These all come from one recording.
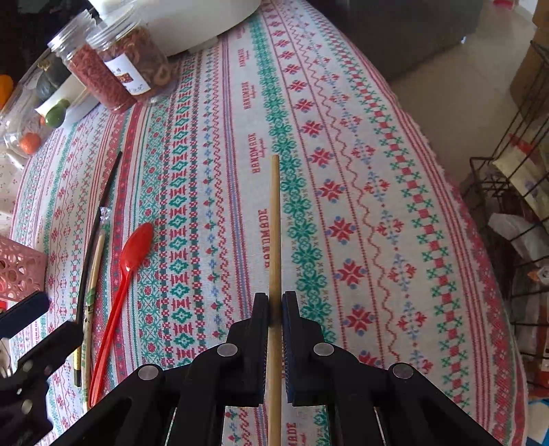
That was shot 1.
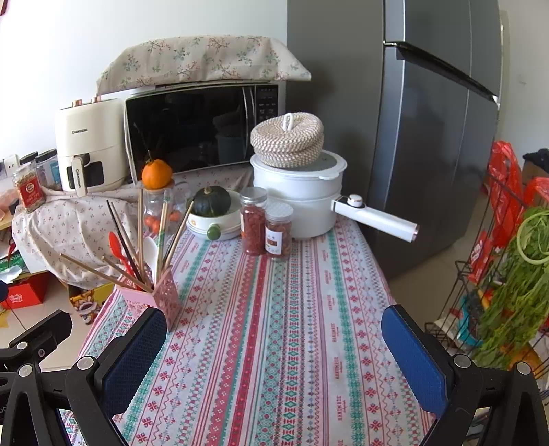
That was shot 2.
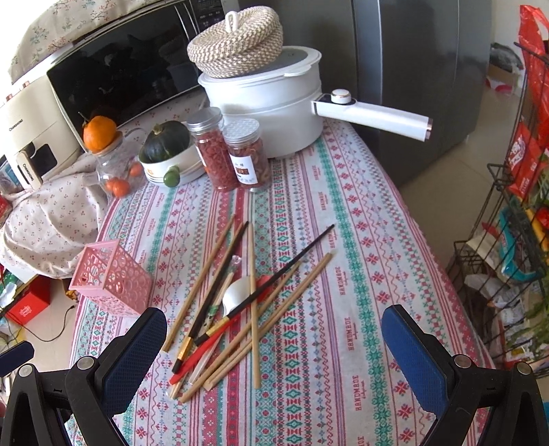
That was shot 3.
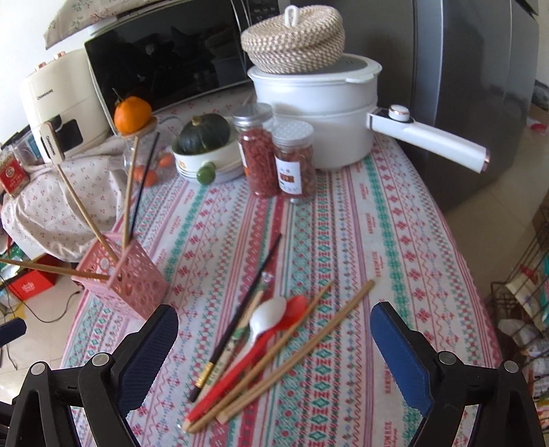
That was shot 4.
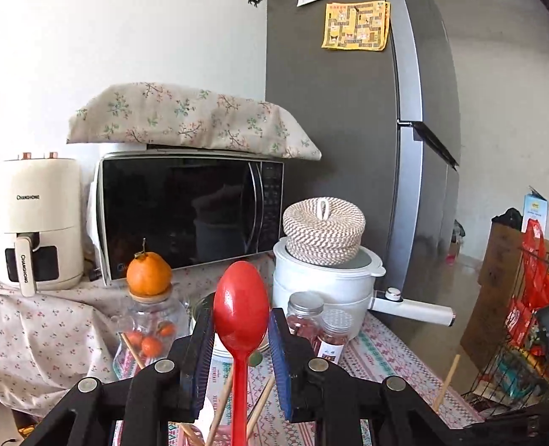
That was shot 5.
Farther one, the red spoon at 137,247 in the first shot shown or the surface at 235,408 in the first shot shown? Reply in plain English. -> The red spoon at 137,247 in the first shot shown, it's more distant.
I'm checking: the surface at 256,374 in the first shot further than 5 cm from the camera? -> yes
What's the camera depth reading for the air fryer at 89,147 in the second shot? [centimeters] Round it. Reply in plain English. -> The depth is 56 cm.
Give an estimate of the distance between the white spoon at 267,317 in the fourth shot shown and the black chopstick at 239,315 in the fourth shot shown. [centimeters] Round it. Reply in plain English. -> It's about 4 cm.
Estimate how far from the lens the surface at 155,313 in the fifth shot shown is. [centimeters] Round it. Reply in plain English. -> Its depth is about 41 cm.
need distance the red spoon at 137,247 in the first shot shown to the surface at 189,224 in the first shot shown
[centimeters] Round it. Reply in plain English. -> About 5 cm apart.
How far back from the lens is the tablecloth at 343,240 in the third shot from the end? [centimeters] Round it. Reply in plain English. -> Close to 35 cm.
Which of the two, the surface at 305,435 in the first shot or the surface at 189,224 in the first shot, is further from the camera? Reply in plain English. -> Farther: the surface at 189,224 in the first shot
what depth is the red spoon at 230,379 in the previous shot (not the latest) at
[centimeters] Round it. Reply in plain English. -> 23 cm or so.
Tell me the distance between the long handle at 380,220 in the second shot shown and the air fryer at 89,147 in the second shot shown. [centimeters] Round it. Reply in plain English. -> That's roughly 81 cm.
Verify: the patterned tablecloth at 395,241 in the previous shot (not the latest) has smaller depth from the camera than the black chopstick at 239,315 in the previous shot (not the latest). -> no
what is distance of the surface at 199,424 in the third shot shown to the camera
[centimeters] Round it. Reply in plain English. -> About 22 cm from the camera.
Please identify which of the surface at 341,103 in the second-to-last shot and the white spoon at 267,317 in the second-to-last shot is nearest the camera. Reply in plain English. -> The white spoon at 267,317 in the second-to-last shot, I think.
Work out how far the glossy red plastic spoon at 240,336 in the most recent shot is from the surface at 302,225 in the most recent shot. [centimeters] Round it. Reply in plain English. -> 35 cm or so.
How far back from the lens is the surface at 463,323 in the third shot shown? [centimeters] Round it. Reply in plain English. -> 23 cm, roughly.
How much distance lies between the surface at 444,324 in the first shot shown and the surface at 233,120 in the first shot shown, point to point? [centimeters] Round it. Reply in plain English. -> ~23 cm
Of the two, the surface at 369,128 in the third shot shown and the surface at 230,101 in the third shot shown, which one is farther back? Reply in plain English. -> The more distant is the surface at 369,128 in the third shot shown.
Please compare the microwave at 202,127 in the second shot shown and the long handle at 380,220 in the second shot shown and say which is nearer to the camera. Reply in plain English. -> Pretty sure it's the long handle.
